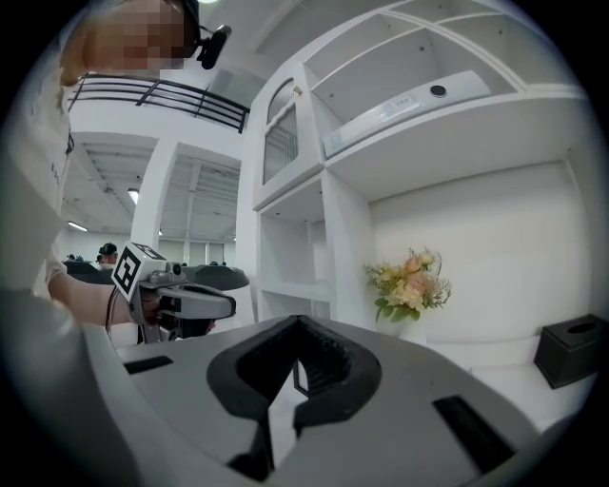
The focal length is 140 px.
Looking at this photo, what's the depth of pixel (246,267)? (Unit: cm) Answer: 104.5
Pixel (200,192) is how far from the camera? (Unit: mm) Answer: 2278
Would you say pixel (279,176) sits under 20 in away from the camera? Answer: yes
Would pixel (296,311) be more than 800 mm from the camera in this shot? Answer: no
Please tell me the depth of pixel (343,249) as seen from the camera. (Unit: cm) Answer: 26.8
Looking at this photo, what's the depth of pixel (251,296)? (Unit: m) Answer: 0.857
